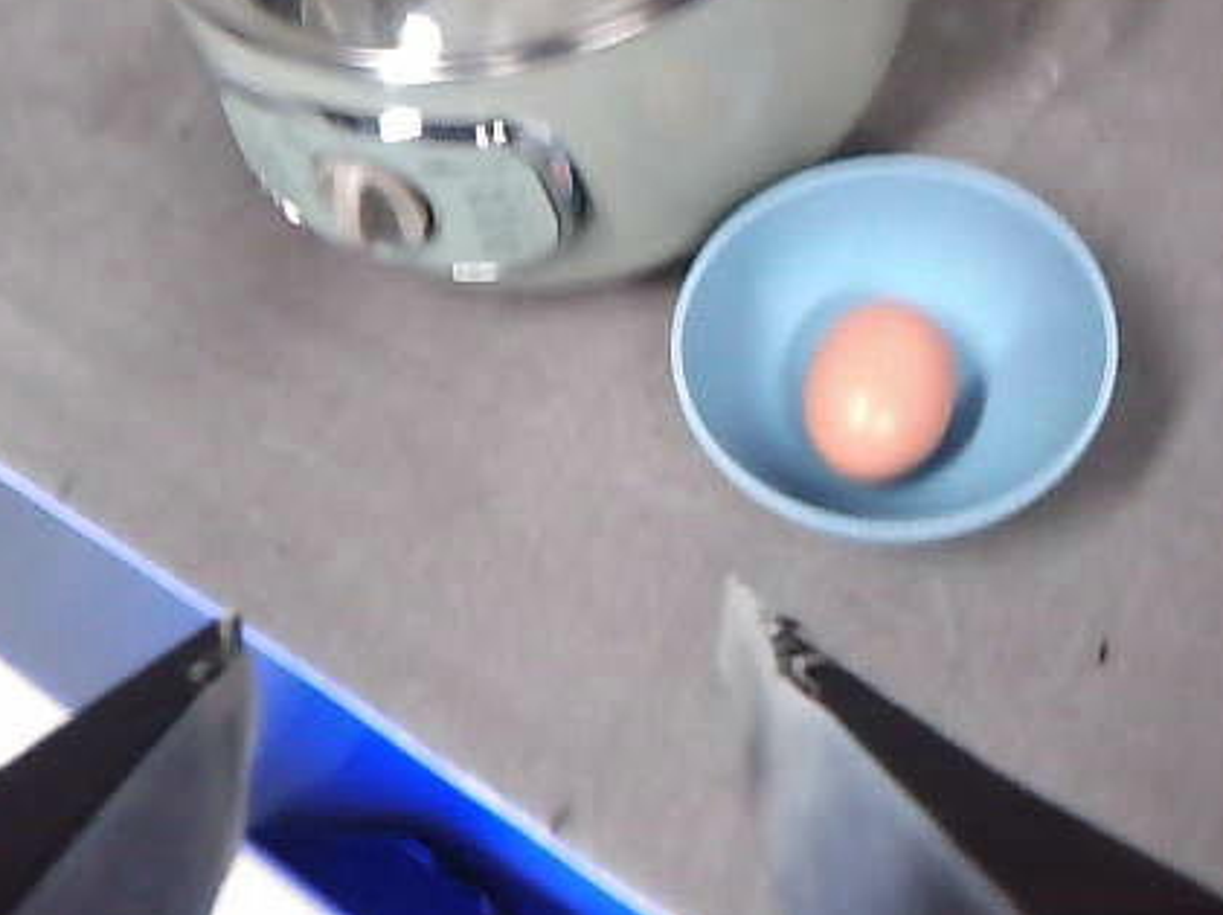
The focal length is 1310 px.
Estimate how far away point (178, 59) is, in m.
0.555
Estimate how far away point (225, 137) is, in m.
0.531
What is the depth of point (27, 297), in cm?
51.7
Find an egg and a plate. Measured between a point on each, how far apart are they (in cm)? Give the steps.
Egg: at (884, 384), depth ≈ 38.2 cm
Plate: at (1012, 251), depth ≈ 38.9 cm
Difference across the image ≈ 5.6 cm
Depth difference = 38.9 − 38.2 = 0.7 cm
Total distance = √(difference across the image² + depth difference²) = √(5.6² + 0.7²) = 5.6 cm
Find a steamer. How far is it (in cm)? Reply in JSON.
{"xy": [710, 76], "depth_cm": 36.2}
